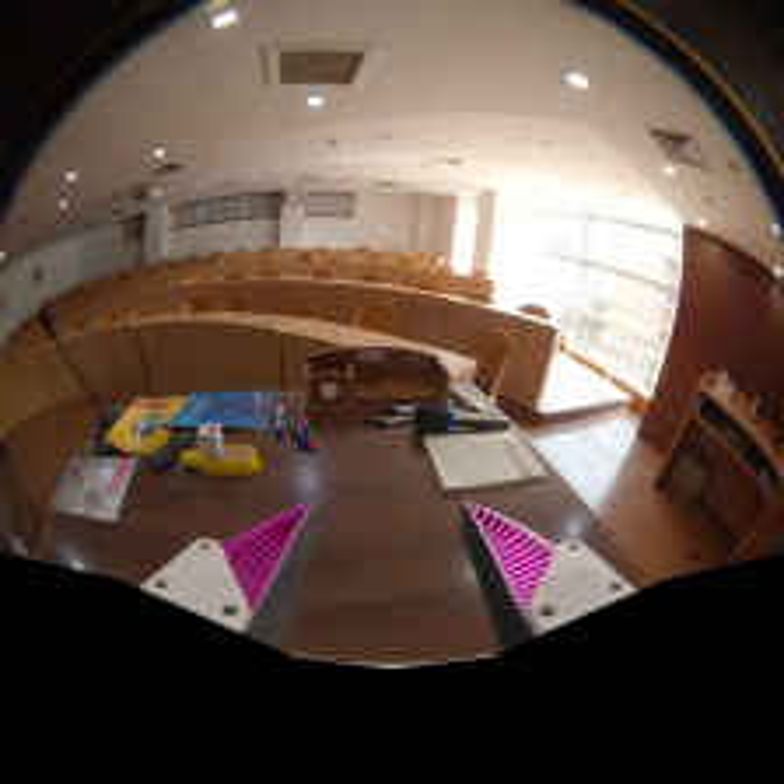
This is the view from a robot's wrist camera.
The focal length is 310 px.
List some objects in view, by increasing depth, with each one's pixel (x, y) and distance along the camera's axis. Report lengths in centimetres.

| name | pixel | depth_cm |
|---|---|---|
| small white box | [208, 435] | 51.2 |
| yellow plastic bottle | [239, 460] | 55.3 |
| black remote control | [180, 439] | 59.7 |
| yellow book | [141, 428] | 60.9 |
| open notebook | [477, 460] | 67.0 |
| black microphone | [432, 418] | 74.6 |
| blue book | [250, 411] | 76.7 |
| wooden desk organizer | [341, 379] | 79.3 |
| wooden chair | [491, 348] | 226.1 |
| wooden chair | [306, 309] | 259.2 |
| wooden chair | [379, 316] | 274.0 |

